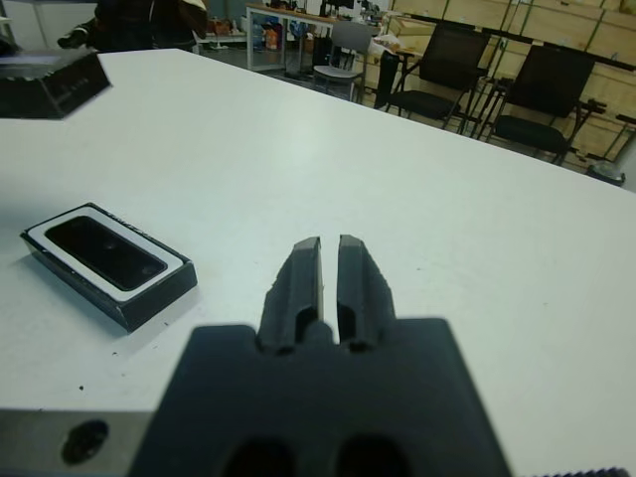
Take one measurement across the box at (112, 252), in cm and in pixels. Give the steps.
Real size ≈ 5.3 cm
Endpoints: (81, 293), (133, 227)
Size in the image = √((133 − 81)² + (293 − 227)²) = 84 px
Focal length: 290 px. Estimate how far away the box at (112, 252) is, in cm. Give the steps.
Distance from the camera = focal length × real size / size in the image = 290 × 5.3 / 84 = 18.3 cm
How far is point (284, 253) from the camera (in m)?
0.239
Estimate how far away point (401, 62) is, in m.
2.053
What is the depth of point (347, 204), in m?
0.309
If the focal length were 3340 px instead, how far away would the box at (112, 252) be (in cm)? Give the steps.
Distance from the camera = focal length × real size / size in the image = 3340 × 5.3 / 84 = 210.7 cm
